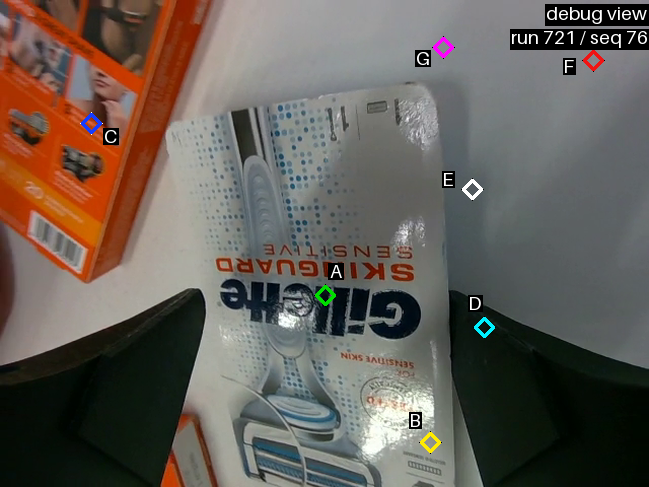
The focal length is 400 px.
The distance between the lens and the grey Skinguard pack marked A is 14.2 cm.
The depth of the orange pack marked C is 16.7 cm.
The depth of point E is 13.3 cm.
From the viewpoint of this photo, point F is 11.0 cm away.
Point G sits 12.4 cm from the camera.
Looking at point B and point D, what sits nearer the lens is point D.
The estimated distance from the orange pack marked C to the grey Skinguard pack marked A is 12.3 cm.
